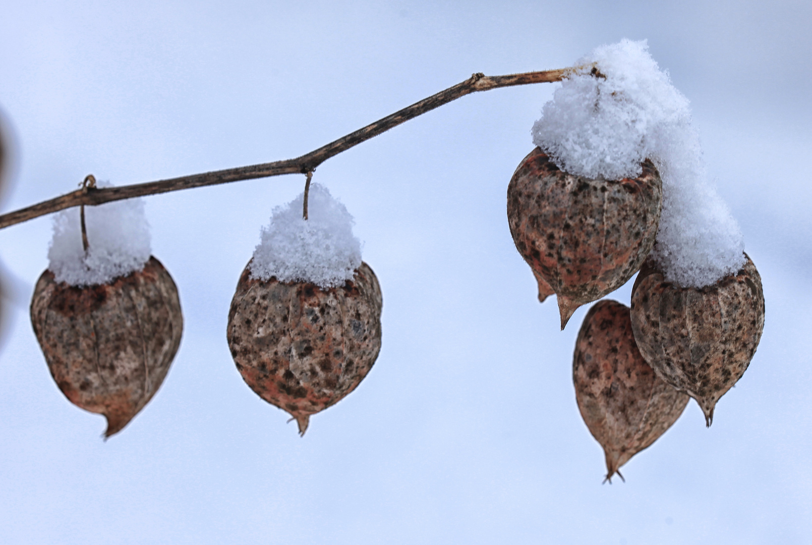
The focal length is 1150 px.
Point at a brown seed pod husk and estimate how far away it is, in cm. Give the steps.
Pixel: (582, 227)
Opposite edges: (508, 211), (652, 243)
Apparent size = √((652 - 508)² + (243 - 211)²) = 148 px
Real size ≈ 4.1 cm
Distance from the camera = focal length × real size / apparent size = 1150 × 4.1 / 148 = 31.9 cm
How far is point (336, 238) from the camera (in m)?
0.331
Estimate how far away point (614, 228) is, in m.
0.314
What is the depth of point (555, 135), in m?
0.328
